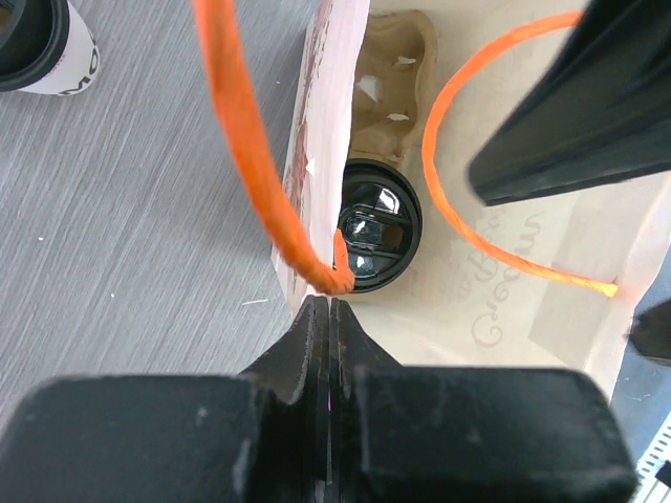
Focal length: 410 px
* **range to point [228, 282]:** 38.3 cm.
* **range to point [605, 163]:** 6.7 cm.
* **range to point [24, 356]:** 35.6 cm.
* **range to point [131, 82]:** 33.3 cm.
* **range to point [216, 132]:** 35.5 cm.
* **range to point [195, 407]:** 3.2 cm.
